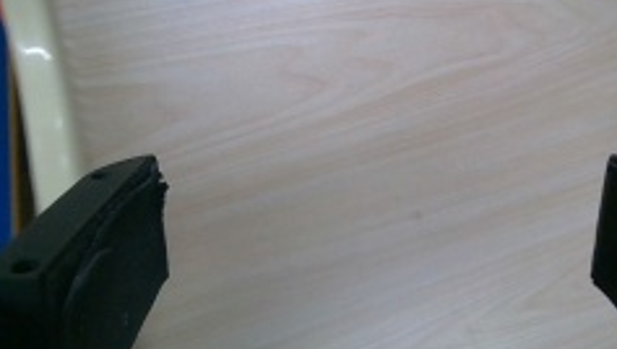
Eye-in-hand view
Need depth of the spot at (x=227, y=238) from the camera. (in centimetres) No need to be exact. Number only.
30

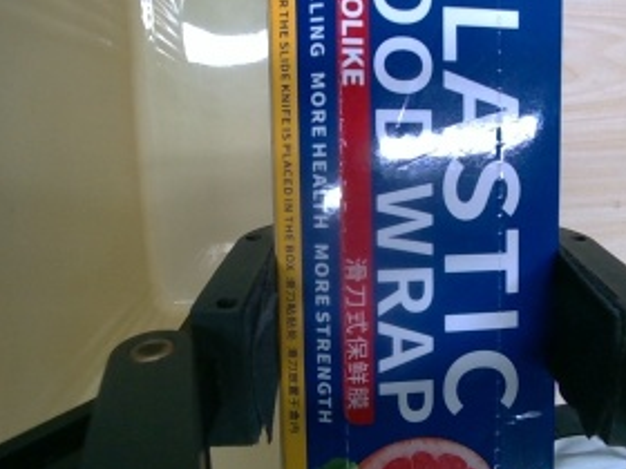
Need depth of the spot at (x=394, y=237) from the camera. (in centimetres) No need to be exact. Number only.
8

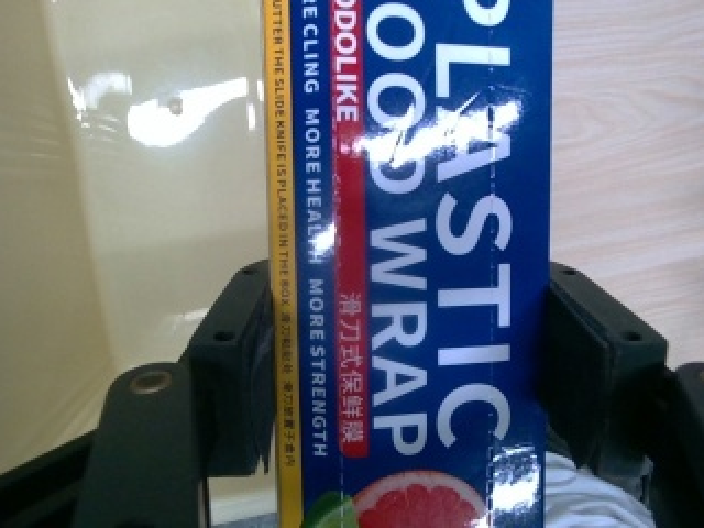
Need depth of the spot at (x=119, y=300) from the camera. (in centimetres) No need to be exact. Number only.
33

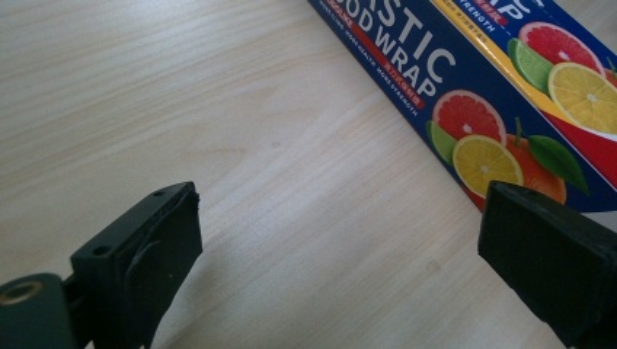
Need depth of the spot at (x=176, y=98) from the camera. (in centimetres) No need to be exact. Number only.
14

